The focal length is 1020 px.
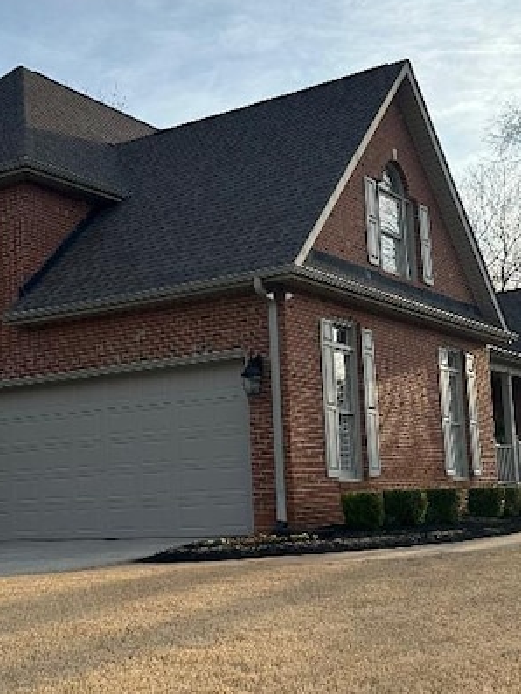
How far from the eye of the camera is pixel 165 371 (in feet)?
46.2

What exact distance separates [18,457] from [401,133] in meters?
8.37

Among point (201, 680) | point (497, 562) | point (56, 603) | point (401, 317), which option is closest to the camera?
point (201, 680)

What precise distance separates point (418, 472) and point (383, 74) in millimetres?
6450

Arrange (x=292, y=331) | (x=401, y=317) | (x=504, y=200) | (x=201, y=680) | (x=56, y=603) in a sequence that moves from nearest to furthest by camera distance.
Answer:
1. (x=201, y=680)
2. (x=56, y=603)
3. (x=292, y=331)
4. (x=401, y=317)
5. (x=504, y=200)

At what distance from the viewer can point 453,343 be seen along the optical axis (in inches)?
722

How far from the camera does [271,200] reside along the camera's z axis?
1464cm

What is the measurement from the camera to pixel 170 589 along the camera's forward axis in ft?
26.2

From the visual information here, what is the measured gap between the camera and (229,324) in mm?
13480

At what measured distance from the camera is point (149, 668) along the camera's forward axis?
5.17 meters

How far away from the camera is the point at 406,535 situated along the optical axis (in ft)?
40.9

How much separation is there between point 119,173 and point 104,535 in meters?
6.40

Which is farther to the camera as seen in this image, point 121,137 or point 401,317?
point 121,137

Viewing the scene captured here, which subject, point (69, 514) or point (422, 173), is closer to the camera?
point (69, 514)

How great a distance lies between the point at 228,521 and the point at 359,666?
823 cm

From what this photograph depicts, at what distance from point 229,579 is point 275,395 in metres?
4.62

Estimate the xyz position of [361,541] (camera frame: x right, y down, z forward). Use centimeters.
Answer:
(117, 226, 1194)

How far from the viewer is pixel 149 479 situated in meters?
14.1

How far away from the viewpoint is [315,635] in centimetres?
611

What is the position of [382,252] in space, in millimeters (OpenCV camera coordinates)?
(1955, -1521, 16543)

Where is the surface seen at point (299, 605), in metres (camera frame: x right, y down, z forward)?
(0.27, 1.81, 7.16)

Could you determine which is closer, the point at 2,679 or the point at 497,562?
the point at 2,679

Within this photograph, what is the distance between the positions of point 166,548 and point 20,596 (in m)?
4.36
